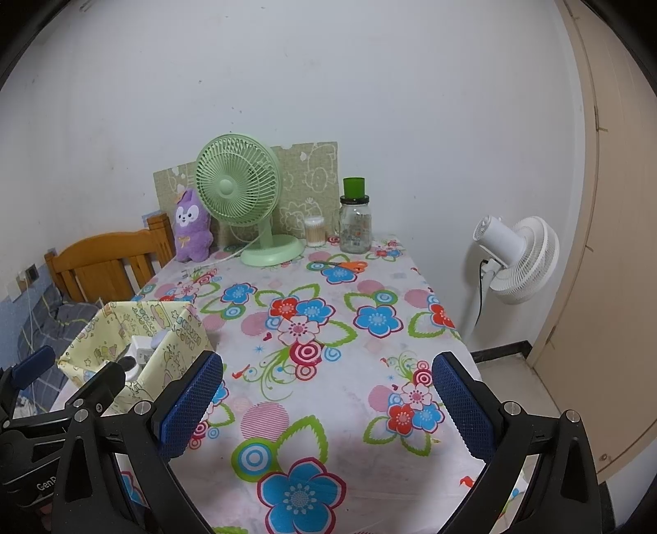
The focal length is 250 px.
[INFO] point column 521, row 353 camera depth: 109.2 cm.
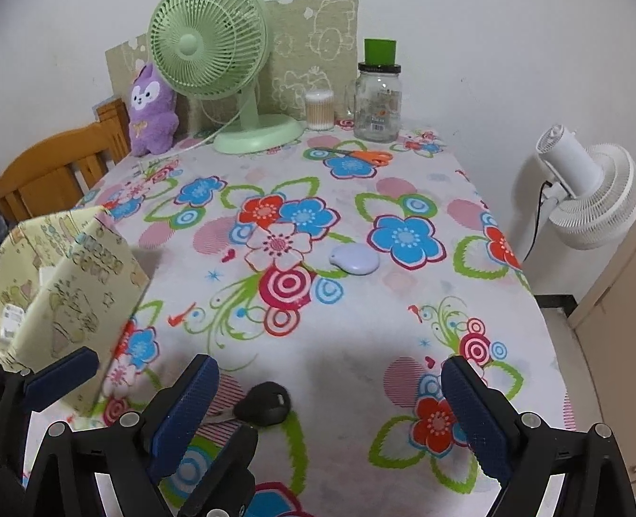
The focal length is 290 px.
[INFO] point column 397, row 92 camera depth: 41.7 cm.
